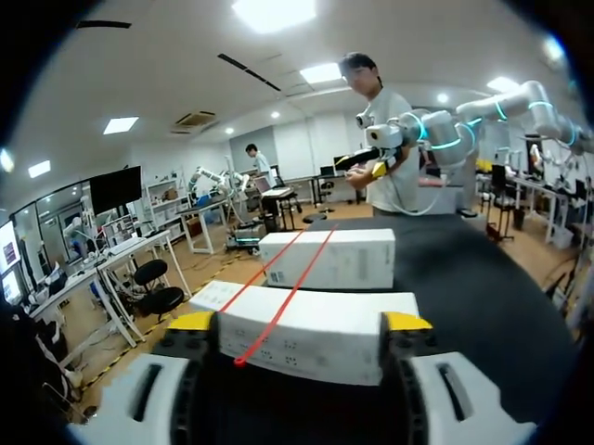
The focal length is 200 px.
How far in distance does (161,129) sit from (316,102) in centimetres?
336.5

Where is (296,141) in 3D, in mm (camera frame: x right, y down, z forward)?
(-133, -2433, 5068)

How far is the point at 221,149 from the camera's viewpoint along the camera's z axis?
550.9 cm

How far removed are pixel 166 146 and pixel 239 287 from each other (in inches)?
204.11

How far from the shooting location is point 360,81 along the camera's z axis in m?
0.704

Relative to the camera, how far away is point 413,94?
10.034ft

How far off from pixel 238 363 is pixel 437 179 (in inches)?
81.42

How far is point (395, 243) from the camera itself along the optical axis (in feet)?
1.818

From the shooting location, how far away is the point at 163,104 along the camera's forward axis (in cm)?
203.6

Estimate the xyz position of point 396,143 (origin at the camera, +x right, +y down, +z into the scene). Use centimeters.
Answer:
(26.3, -23.8, 46.0)

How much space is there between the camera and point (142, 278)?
108.3 cm

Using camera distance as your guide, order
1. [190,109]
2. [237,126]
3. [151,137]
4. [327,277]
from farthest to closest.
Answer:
[237,126] → [151,137] → [190,109] → [327,277]

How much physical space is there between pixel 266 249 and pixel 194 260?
9.510 feet

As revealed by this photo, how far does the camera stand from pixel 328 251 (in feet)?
1.231

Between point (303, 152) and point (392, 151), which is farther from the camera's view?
point (303, 152)

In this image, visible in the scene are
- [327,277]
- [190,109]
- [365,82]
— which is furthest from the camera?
[190,109]

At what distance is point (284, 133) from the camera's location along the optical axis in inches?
200.76

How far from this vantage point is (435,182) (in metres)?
1.498

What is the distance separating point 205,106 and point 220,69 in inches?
47.15

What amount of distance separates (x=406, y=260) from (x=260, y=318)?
1.332 ft

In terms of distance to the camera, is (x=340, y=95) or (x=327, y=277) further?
(x=340, y=95)

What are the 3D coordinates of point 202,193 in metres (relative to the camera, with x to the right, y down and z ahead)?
(-2.710, -0.988, 4.875)

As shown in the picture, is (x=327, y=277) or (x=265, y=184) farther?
(x=265, y=184)
